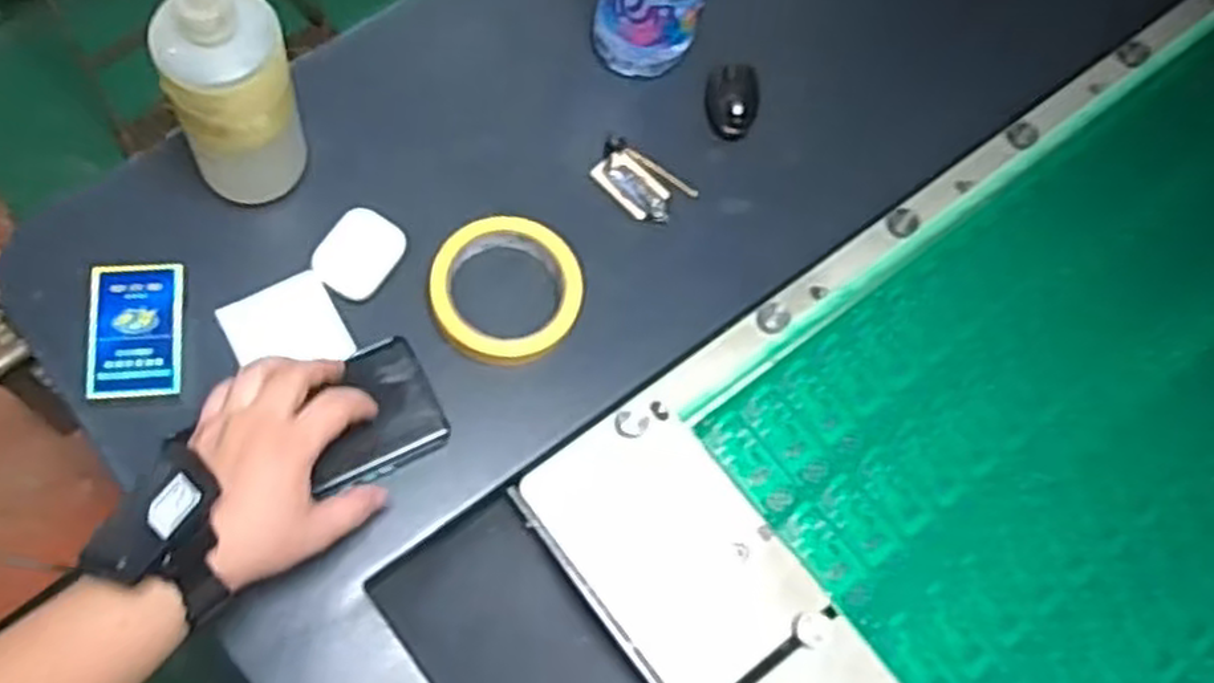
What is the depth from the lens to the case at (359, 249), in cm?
63.2
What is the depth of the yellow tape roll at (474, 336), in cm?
62.7
